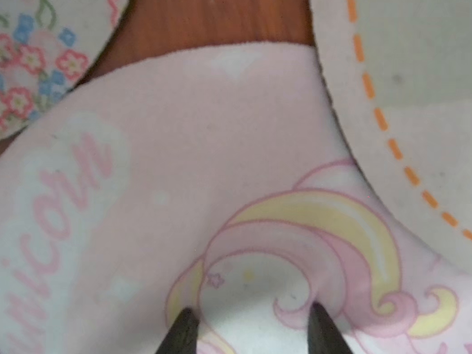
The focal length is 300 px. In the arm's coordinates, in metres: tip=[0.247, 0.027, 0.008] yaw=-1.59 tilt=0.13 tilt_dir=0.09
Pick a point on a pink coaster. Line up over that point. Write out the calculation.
Pink coaster: pixel (180, 192)
Where the gripper would land: (257, 323)
Offset right in the picture: about -0.021 m
Offset up in the picture: about 0.043 m
Picture right, in the arm's axes = (cos(yaw), sin(yaw)) = (cos(-1.59), sin(-1.59)) = (-0.019, -1.000)
Picture up, in the arm's axes = (-sin(yaw), cos(yaw)) = (1.000, -0.019)
Move = offset right * picture right + offset up * picture up = -0.021 * (-0.019, -1.000) + 0.043 * (1.000, -0.019) = (0.043, 0.020) m
Goal = tip + move = (0.247, 0.027) + (0.043, 0.020) = (0.290, 0.047) m
Distance to move = sqrt(0.043^2 + 0.020^2) = 0.047 m
Lined up before the move (within 0.02 m)? 0.047 >= 0.02, so no
